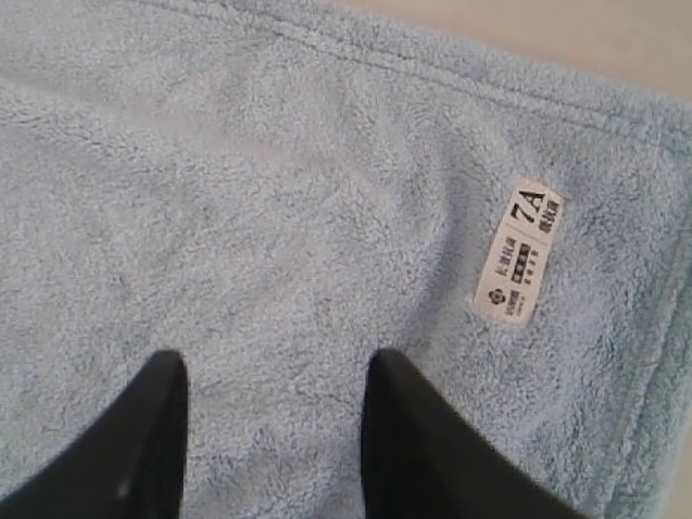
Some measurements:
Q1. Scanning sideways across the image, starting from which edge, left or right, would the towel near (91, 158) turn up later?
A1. right

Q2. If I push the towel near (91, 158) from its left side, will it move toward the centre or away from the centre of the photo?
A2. toward the centre

